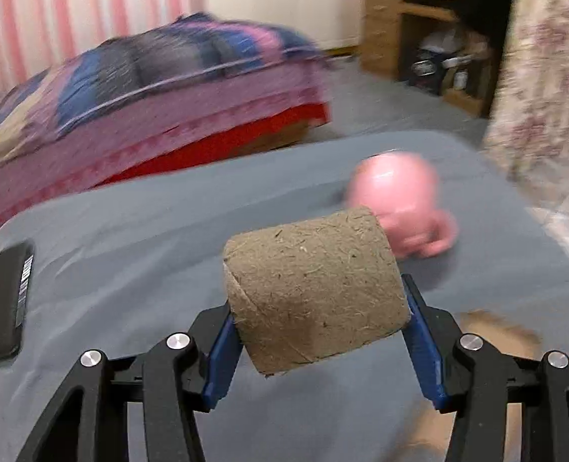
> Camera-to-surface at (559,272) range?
217 mm
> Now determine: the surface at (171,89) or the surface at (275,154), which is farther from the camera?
the surface at (171,89)
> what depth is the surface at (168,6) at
2130 mm
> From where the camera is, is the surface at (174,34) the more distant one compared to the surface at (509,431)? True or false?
true
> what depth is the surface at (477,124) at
1483 mm
